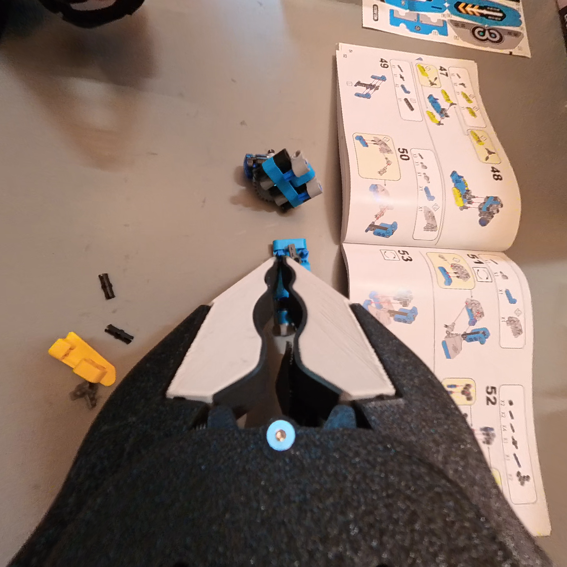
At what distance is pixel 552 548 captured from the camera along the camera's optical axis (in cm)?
14.7

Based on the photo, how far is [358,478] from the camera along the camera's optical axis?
0.04 metres

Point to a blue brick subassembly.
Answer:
(290, 250)

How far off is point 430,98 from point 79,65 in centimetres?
27.8

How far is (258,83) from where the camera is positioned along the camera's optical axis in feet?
0.64

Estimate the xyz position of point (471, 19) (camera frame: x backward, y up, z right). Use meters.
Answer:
(-0.232, 0.258, 0.183)

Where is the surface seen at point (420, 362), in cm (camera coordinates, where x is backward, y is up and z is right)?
(-7.2, -2.4, 4.1)

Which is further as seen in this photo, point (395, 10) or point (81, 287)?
point (395, 10)

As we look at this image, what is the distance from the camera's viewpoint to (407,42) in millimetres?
219

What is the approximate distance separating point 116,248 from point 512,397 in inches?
11.04

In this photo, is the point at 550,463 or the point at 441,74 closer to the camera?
the point at 550,463

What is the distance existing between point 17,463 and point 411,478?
19.7 cm

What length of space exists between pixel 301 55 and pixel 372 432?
27.4 centimetres

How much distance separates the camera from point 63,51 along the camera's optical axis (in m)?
0.18

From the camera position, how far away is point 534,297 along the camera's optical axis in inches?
7.08

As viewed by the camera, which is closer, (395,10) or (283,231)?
(283,231)

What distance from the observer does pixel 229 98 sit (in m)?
0.19

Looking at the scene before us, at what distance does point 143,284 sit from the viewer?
15.4cm
